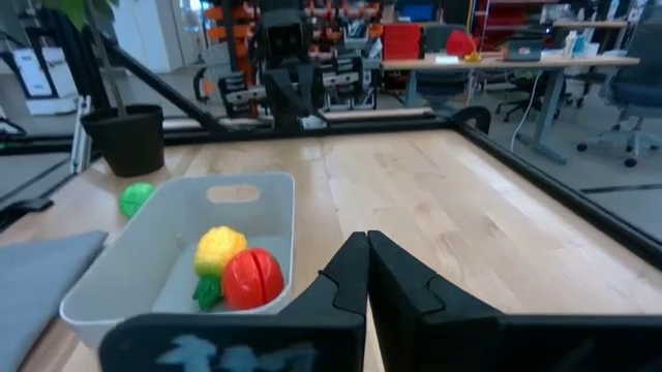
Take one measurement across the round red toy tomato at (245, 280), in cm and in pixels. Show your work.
Actual span ≈ 4.9 cm
Edge pixels: (222, 288), (280, 269)
Span in pixels = √((280 - 222)² + (288 - 269)²) = 61 px
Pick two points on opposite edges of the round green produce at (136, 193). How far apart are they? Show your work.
Actual span ≈ 4.5 cm
Edge pixels: (121, 212), (146, 183)
Span in pixels = √((146 - 121)² + (212 - 183)²) = 38 px
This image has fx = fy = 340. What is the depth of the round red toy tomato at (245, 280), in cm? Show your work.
Distance = focal length × actual span / span in pixels = 340 × 4.9 / 61 = 27.3 cm
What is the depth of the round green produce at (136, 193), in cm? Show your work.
Distance = focal length × actual span / span in pixels = 340 × 4.5 / 38 = 40.3 cm
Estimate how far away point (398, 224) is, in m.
0.408
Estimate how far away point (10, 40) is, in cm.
343.7
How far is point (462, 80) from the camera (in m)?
2.884
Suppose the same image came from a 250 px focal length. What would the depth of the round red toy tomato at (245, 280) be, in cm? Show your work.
Distance = focal length × actual span / span in pixels = 250 × 4.9 / 61 = 20.1 cm
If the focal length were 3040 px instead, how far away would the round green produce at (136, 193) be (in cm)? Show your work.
Distance = focal length × actual span / span in pixels = 3040 × 4.5 / 38 = 360.0 cm
